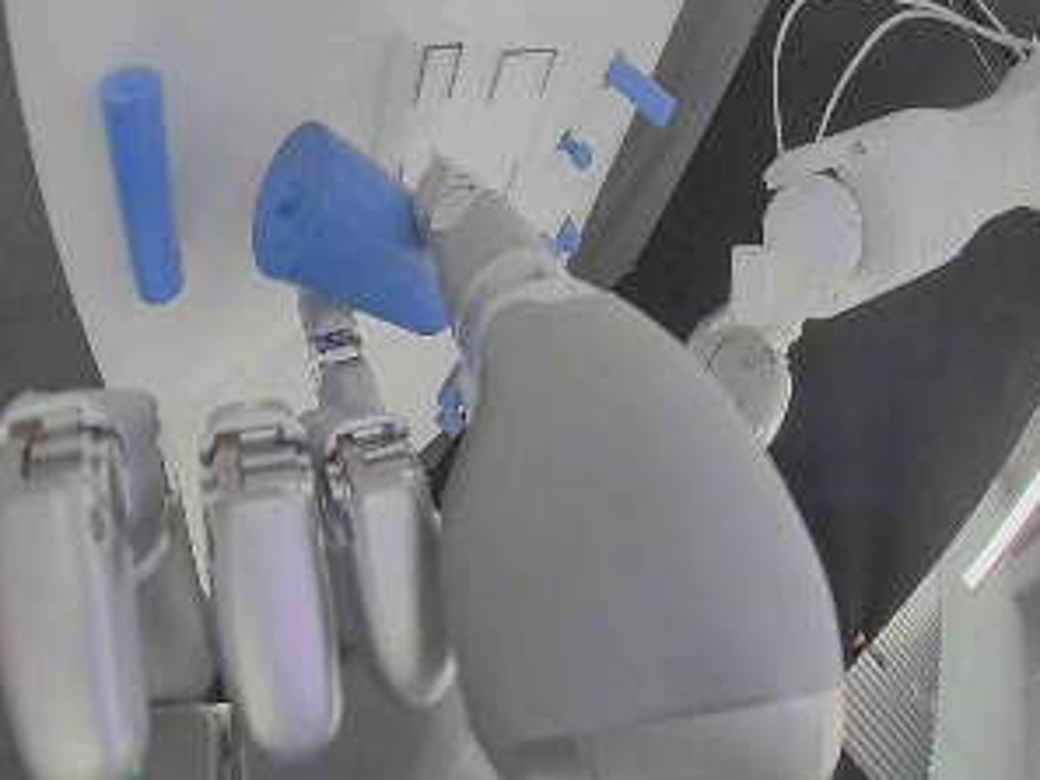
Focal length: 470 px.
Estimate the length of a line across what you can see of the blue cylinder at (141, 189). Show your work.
Real size: about 4.9 cm
Edges: (129, 72), (154, 302)
Size in the image = sqrt((154 - 129)^2 + (302 - 72)^2) = 231 px
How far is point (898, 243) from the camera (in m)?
0.272
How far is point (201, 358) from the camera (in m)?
0.155
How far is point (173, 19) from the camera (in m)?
0.087
